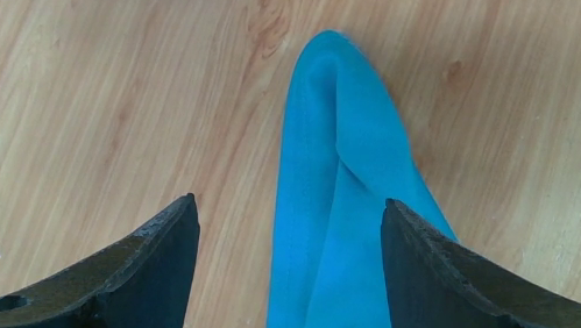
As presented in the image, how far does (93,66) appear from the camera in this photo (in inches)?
12.87

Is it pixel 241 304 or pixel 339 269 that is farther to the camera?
pixel 241 304

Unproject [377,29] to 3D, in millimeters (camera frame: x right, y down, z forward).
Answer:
(42, -64, 238)

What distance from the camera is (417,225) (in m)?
0.12

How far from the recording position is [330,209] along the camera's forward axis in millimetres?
221

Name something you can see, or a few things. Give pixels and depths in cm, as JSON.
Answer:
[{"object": "teal garment", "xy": [339, 134], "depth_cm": 20.8}]

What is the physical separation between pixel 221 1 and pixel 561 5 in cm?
17.6

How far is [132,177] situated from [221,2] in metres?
0.11

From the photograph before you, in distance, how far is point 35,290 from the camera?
0.08 meters

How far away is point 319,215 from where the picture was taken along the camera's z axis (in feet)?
0.73

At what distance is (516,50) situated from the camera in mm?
206

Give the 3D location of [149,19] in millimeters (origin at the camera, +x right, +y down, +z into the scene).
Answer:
(-88, -91, 313)

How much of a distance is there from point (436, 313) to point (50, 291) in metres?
0.07

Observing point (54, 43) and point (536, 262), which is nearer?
point (536, 262)

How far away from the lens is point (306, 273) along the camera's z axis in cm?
22.0

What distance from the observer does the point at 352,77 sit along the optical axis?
206 millimetres

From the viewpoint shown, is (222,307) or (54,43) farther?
(54,43)

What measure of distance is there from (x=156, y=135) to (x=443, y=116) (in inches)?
6.27
